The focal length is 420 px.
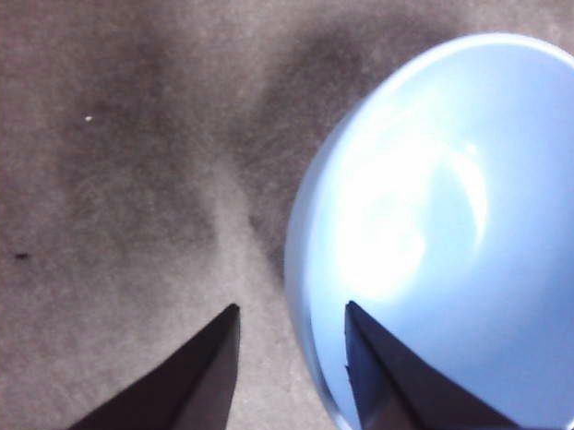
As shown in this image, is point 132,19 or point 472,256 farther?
point 472,256

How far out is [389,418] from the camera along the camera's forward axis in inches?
3.22

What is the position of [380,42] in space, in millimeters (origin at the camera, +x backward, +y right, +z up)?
(-167, 37, 69)

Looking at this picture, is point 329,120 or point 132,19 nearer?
point 132,19

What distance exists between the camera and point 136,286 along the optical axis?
5.66 inches

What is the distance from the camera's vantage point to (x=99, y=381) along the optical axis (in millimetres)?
142

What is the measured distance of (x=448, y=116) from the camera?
151mm

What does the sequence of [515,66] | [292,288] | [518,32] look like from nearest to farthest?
[292,288], [515,66], [518,32]

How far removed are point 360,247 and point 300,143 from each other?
1.80 inches

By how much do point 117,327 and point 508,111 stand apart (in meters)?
0.15

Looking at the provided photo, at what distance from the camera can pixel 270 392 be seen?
0.16 meters

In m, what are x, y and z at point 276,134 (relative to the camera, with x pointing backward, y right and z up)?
(-0.156, -0.004, 0.030)

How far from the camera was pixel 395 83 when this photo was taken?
0.10 metres

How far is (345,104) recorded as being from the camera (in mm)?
164

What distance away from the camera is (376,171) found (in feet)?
0.51

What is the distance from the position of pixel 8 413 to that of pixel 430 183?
6.56 inches

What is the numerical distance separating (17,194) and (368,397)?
0.12 m

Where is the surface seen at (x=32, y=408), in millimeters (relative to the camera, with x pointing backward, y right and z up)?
(-136, -82, -62)

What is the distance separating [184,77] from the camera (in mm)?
143

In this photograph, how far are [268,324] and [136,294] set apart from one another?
49mm

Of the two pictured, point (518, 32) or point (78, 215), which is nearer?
point (78, 215)

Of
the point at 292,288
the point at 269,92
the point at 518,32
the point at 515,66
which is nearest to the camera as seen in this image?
the point at 292,288

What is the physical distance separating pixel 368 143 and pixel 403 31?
0.06 meters
